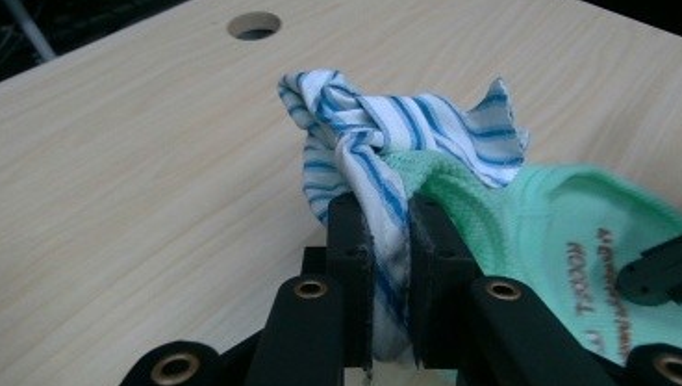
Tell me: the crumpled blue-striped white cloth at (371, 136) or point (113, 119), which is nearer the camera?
crumpled blue-striped white cloth at (371, 136)

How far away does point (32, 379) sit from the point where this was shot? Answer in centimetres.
18.9

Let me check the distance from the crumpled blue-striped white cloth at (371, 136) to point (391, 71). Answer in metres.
0.231

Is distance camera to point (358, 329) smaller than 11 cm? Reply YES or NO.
YES

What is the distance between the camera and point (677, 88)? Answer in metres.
0.315

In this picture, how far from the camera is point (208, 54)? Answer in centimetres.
34.6

